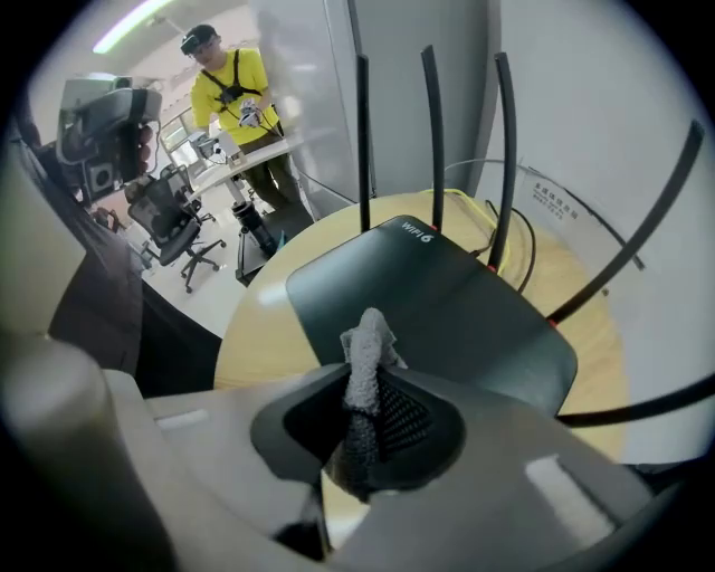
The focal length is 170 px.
how far between point column 356, row 206 and the router seen at column 447, row 301
Answer in cm. Format: JSON

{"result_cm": 25.8}

Camera-to-router seen at column 447, row 301 range? Answer in cm. Format: JSON

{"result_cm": 12.8}

Relative to point column 401, row 294, how far back does point column 217, row 291 sit? Answer in cm. Format: JSON

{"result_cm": 111.1}

Taking depth into account, what's the distance between point column 217, row 291 and the small grey cloth seen at column 365, row 346? Answer in cm. Format: JSON

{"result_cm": 171.5}

